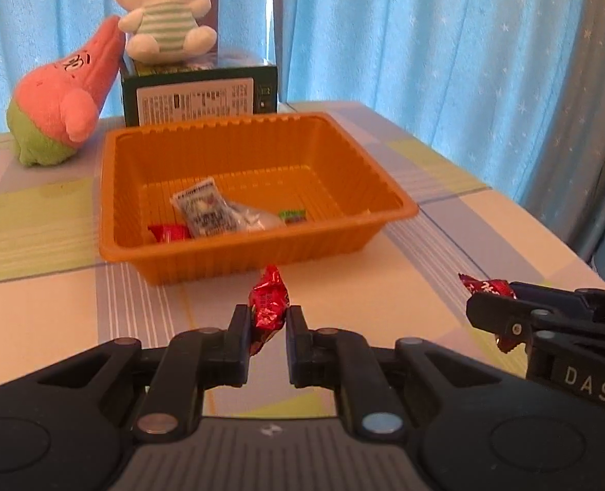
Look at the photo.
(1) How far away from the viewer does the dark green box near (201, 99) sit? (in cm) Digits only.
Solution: 45.0
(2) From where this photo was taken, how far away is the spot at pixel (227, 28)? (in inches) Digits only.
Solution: 25.4
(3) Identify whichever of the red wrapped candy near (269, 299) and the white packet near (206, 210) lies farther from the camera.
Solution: white packet
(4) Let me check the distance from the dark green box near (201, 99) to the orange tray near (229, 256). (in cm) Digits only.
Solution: 25.0
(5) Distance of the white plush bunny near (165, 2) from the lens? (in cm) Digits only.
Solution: 38.5
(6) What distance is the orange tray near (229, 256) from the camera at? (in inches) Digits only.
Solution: 12.1
